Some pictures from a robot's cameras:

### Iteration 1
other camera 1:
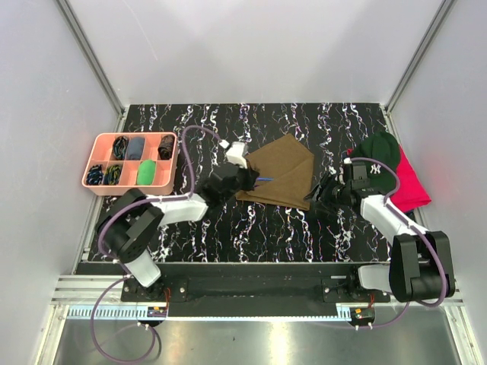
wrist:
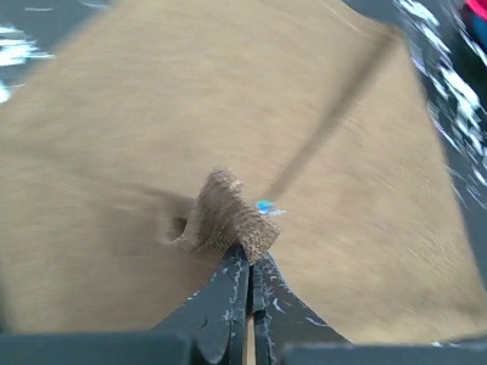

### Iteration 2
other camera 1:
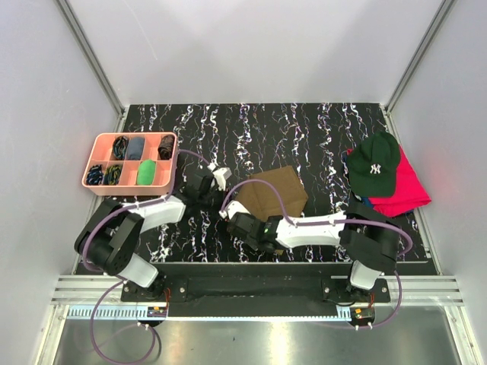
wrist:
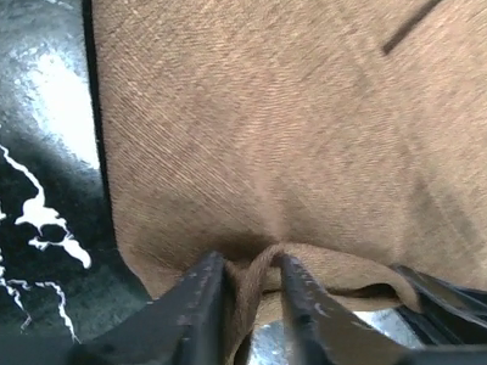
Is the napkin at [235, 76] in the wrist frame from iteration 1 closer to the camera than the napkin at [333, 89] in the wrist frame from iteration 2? No
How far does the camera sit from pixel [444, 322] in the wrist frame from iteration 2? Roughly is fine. 17 cm
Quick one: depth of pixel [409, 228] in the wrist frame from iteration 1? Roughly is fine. 30 cm
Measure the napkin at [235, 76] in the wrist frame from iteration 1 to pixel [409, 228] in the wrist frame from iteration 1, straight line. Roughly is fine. 15 cm
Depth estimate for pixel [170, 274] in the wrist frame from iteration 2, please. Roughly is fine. 15 cm
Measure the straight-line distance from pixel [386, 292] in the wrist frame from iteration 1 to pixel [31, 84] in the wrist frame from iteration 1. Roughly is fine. 24 cm
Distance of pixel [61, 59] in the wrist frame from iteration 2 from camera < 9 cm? No
